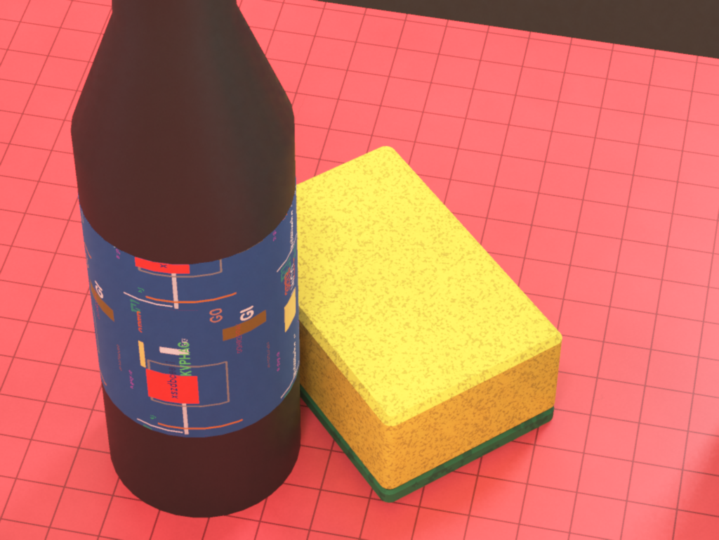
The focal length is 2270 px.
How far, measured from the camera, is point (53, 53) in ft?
2.723

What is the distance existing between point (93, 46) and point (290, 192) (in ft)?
0.779

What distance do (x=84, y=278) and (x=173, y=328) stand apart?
0.137 m

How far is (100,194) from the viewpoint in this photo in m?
0.599

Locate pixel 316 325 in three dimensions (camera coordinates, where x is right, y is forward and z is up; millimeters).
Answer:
(-13, 690, -17)

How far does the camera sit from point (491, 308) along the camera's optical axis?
0.695 meters

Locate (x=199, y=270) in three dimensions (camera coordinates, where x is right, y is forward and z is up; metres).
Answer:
(-0.043, 0.609, 0.000)

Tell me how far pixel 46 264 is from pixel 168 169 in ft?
0.611

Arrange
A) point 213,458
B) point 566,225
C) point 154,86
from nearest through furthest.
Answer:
1. point 154,86
2. point 213,458
3. point 566,225

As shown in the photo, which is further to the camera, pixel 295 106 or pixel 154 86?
pixel 295 106

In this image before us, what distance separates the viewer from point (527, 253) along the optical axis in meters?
0.766

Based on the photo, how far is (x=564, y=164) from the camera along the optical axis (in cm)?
79.4

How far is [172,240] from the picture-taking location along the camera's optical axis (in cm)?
60.0

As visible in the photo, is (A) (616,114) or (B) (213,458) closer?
(B) (213,458)

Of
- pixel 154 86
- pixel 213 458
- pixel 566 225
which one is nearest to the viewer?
pixel 154 86

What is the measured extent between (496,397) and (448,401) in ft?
0.068

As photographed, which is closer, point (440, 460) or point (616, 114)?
point (440, 460)

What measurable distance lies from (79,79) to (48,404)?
150 millimetres

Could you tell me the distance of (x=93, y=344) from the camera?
2.421 feet

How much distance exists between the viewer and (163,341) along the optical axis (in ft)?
2.071

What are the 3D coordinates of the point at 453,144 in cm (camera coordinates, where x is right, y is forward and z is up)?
(3.3, 80.0, 4.4)

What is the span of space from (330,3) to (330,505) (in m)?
0.230

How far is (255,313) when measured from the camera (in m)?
0.632
